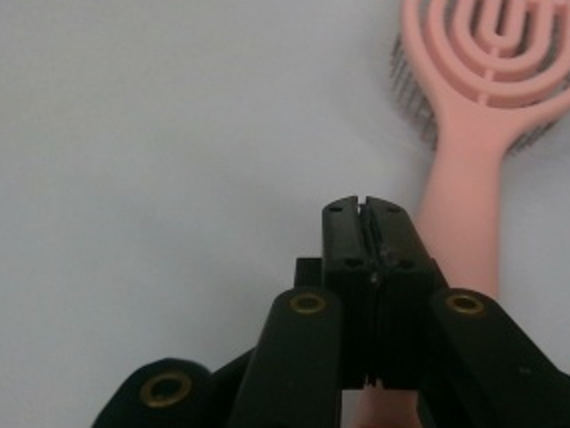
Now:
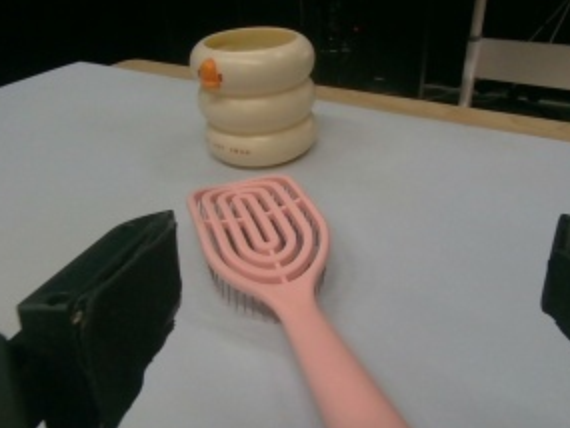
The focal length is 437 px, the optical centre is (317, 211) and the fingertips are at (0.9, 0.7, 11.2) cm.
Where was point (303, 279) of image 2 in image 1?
[510, 116]
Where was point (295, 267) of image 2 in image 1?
[512, 92]
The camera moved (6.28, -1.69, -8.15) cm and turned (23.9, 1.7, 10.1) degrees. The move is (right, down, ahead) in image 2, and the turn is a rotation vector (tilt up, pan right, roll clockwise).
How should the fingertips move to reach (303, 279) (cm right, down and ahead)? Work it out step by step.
In image 1: (510, 116)
Lens distortion: small
Corrected for the turn = (510, 116) rotated by (-23.9, -1.7, -10.1) degrees = (488, 269)
Parallax in x = 488 - 303 = 185 px
Pixels from centre = 488 - 317 = 171 px
Depth = (focal length * move right - pixels from centre * move ahead) / parallax = (437 * 6.28 - 171 * (-8.15)) / 185 = (2744.36 - (-1393.65)) / 185 = 4138.01 / 185 = 22.4 cm
Right of the camera = (x - centre x) * depth / focal length = (303 - 317) * 22.4 / 437 = -0.7 cm
Down from the camera = (y - centre y) * depth / focal length = (279 - 211) * 22.4 / 437 = 3.5 cm
Offset = (right, down, depth) - fingertips = (-0.7, 3.5, 22.4) - (0.9, 0.7, 11.2) = (-1.6, 2.8, 11.2) cm
Between the fingers? no
